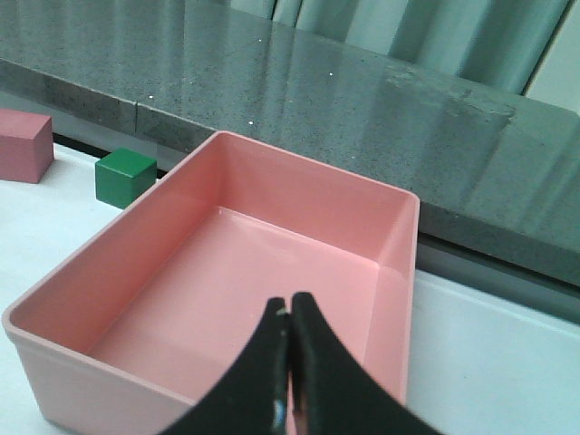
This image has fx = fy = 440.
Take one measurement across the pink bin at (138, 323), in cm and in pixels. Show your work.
Real span ≈ 30.2 cm
Opposite edges: (12, 305), (414, 254)
Span in the image = √((414 - 12)² + (305 - 254)²) = 405 px
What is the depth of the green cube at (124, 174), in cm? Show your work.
Real span ≈ 6.6 cm
Opposite edges: (113, 205), (133, 151)
Span in the image = √((133 - 113)² + (205 - 151)²) = 58 px
Distance = focal length × real span / span in the image = 440 × 6.6 / 58 = 50.1 cm
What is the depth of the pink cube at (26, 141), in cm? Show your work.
Real span ≈ 8.2 cm
Opposite edges: (26, 112), (26, 181)
Span in the image = 181 - 112 = 69 px
Distance = focal length × real span / span in the image = 440 × 8.2 / 69 = 52.3 cm
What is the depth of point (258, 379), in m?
0.076
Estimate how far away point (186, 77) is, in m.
0.636
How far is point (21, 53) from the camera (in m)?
0.576
